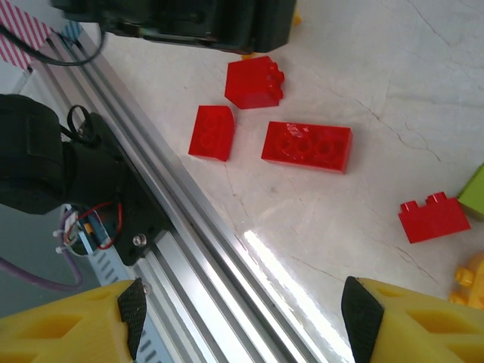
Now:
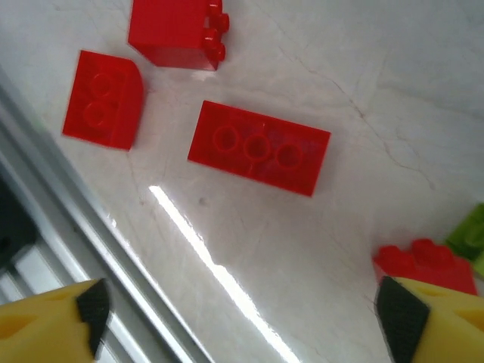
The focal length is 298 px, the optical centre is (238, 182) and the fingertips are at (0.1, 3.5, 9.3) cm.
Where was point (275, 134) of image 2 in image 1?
[314, 134]
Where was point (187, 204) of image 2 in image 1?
[263, 192]
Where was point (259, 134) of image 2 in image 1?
[305, 136]
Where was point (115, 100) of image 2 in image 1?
[218, 131]
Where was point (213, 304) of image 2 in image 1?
[283, 263]
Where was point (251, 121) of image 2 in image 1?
[299, 129]
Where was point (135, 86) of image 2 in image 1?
[229, 121]
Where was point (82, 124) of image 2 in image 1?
[199, 146]
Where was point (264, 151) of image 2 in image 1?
[308, 146]
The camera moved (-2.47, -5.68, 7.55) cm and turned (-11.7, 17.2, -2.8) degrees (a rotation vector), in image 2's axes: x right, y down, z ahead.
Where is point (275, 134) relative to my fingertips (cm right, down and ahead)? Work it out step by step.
Match in image 1: (314, 134)
Lens distortion: small
Without the rotation = (314, 134) rotated by (11.7, -17.2, 2.8) degrees = (228, 73)
Parallax in y = 73 - 134 = -61 px
Pixels from centre = 73 - 182 = -109 px
Depth = (focal length * move down - pixels from centre * move ahead) / parallax = (298 * (-5.68) - (-109) * 7.55) / (-61) = (-1692.64 - (-822.95)) / (-61) = -869.69 / (-61) = 14.3 cm
Right of the camera = (x - centre x) * depth / focal length = (275 - 238) * 14.3 / 298 = 1.8 cm
Down from the camera = (y - centre y) * depth / focal length = (134 - 182) * 14.3 / 298 = -2.3 cm
From the fingertips = (right, down, depth) - fingertips = (1.8, -2.3, 14.3) - (0.1, 3.5, 9.3) = (1.7, -5.8, 5.0) cm
Between the fingers? no
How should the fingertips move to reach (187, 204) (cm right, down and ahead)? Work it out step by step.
Match in image 1: (263, 192)
Lens distortion: small
Without the rotation = (263, 192) rotated by (11.7, -17.2, 2.8) degrees = (173, 129)
Parallax in y = 129 - 204 = -75 px
Pixels from centre = 129 - 182 = -53 px
Depth = (focal length * move down - pixels from centre * move ahead) / parallax = (298 * (-5.68) - (-53) * 7.55) / (-75) = (-1692.64 - (-400.15)) / (-75) = -1292.49 / (-75) = 17.2 cm
Right of the camera = (x - centre x) * depth / focal length = (187 - 238) * 17.2 / 298 = -2.9 cm
Down from the camera = (y - centre y) * depth / focal length = (204 - 182) * 17.2 / 298 = 1.3 cm
From the fingertips = (right, down, depth) - fingertips = (-2.9, 1.3, 17.2) - (0.1, 3.5, 9.3) = (-3.0, -2.2, 7.9) cm
Between the fingers? no
